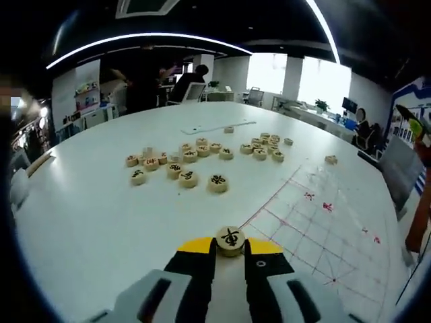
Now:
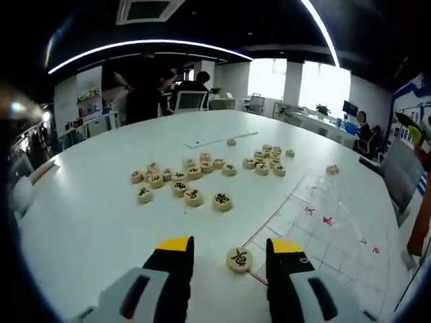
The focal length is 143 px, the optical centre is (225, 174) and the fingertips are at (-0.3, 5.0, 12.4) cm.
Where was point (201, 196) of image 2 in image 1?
[196, 177]
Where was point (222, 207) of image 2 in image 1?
[218, 188]
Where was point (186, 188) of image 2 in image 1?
[181, 169]
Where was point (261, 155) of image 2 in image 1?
[259, 141]
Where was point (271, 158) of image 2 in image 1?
[269, 145]
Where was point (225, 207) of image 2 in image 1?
[221, 189]
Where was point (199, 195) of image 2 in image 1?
[194, 176]
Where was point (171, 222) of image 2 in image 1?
[164, 203]
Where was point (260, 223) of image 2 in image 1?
[258, 205]
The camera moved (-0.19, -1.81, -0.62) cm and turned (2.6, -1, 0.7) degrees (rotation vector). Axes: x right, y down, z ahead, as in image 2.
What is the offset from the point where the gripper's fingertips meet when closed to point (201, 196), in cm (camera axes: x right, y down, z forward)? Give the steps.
In image 1: (196, 177)
Lens distortion: small
Corrected for the turn = (196, 177) rotated by (-2.6, 1, -0.7) degrees = (199, 184)
Parallax in y = 184 − 196 = -12 px
Pixels from centre = 184 − 174 = 10 px
Depth = (focal length × move down − pixels from centre × move ahead) ÷ parallax = (143 × (-1.81) − 10 × (-0.62)) ÷ (-12) = (-258.83 − (-6.2)) ÷ (-12) = -252.63 ÷ (-12) = 21.1 cm
Right of the camera = (x − centre x) × depth ÷ focal length = (201 − 225) × 21.1 ÷ 143 = -3.5 cm
Down from the camera = (y − centre y) × depth ÷ focal length = (196 − 174) × 21.1 ÷ 143 = 3.2 cm
Offset = (right, down, depth) − fingertips = (-3.5, 3.2, 21.1) − (-0.3, 5.0, 12.4) = (-3.2, -1.8, 8.7) cm
Is that point where the fingertips would close? no
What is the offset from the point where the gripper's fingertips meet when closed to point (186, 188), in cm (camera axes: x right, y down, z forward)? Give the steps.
In image 1: (181, 169)
Lens distortion: small
Corrected for the turn = (181, 169) rotated by (-2.6, 1, -0.7) degrees = (184, 176)
Parallax in y = 176 − 188 = -12 px
Pixels from centre = 176 − 174 = 2 px
Depth = (focal length × move down − pixels from centre × move ahead) ÷ parallax = (143 × (-1.81) − 2 × (-0.62)) ÷ (-12) = (-258.83 − (-1.24)) ÷ (-12) = -257.59 ÷ (-12) = 21.5 cm
Right of the camera ≈ -6.1 cm
Down from the camera ≈ 2.1 cm
Offset = (right, down, depth) − fingertips = (-6.1, 2.1, 21.5) − (-0.3, 5.0, 12.4) = (-5.8, -2.9, 9.1) cm
Is that point where the fingertips would close? no
